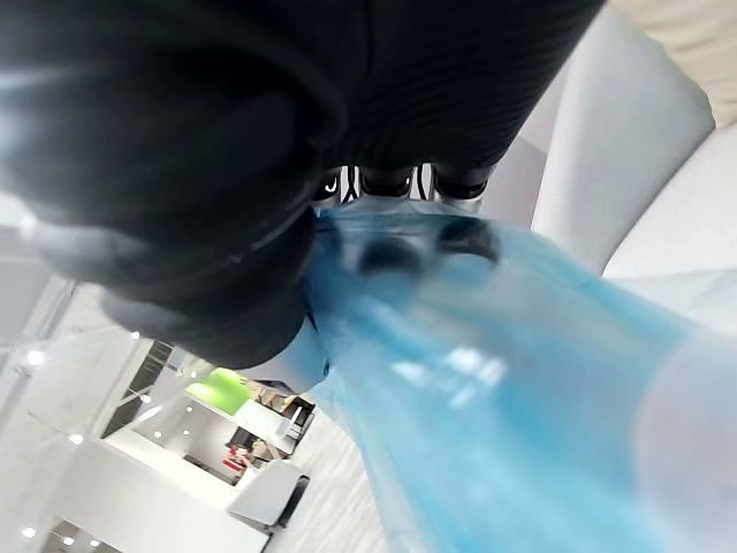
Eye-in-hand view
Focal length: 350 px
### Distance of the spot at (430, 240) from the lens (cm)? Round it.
11 centimeters

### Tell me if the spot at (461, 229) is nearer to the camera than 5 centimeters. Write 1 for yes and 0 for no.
0

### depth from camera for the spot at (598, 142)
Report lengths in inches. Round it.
25 inches

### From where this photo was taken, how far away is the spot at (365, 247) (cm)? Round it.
11 centimeters

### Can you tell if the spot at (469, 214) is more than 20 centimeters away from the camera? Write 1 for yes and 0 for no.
0

